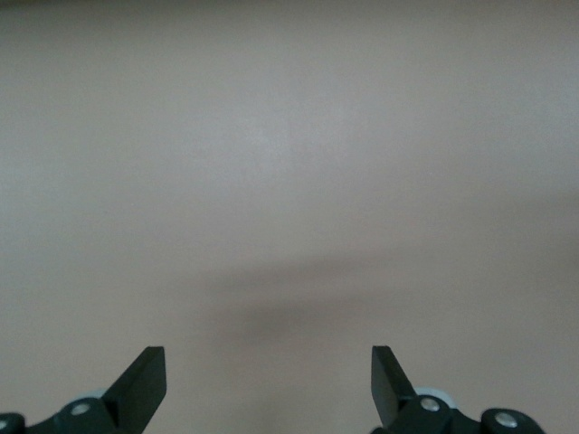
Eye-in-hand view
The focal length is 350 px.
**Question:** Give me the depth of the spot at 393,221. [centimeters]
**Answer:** 57.9 cm

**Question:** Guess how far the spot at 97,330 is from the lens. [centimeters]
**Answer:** 59.1 cm

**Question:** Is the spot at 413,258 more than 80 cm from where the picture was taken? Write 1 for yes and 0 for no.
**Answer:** 0

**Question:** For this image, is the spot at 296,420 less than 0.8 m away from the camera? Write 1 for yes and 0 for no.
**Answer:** 1

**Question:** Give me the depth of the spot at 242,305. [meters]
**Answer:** 0.590 m

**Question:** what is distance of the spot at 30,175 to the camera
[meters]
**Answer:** 0.565 m

